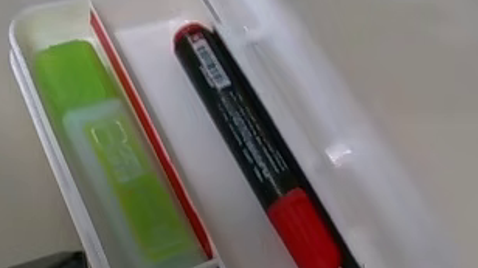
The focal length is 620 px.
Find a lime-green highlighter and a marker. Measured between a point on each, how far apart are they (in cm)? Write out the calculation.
Lime-green highlighter: at (89, 110), depth ≈ 24.0 cm
Marker: at (258, 147), depth ≈ 24.7 cm
Difference across the image ≈ 6.8 cm
Depth difference = 24.7 − 24.0 = 0.7 cm
Straight-line distance = √(difference across the image² + depth difference²) = √(6.8² + 0.7²) = 6.8 cm
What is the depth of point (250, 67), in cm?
27.2
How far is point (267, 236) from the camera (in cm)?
24.4
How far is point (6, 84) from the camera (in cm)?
26.7
